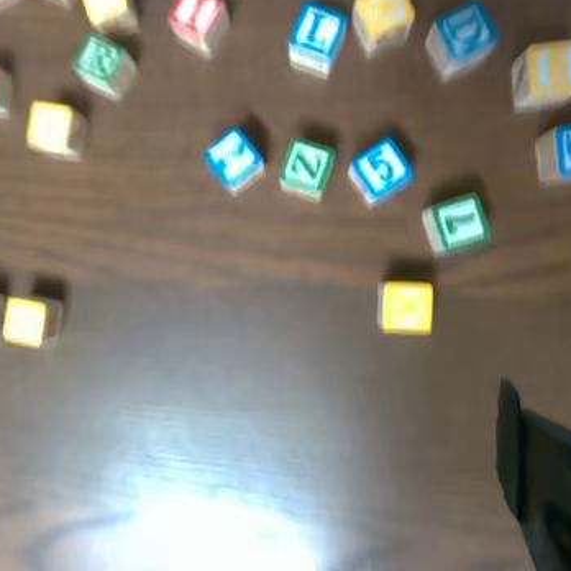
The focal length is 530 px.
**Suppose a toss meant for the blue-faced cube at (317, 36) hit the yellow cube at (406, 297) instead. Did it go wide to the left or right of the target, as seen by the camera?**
right

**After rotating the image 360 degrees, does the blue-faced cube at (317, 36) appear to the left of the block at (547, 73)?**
yes

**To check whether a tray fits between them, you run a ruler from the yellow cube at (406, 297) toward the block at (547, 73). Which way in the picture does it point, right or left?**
right

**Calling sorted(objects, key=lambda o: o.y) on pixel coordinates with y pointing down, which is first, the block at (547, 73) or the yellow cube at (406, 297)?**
the block

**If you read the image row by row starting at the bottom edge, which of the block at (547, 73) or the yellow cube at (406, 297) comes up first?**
the yellow cube

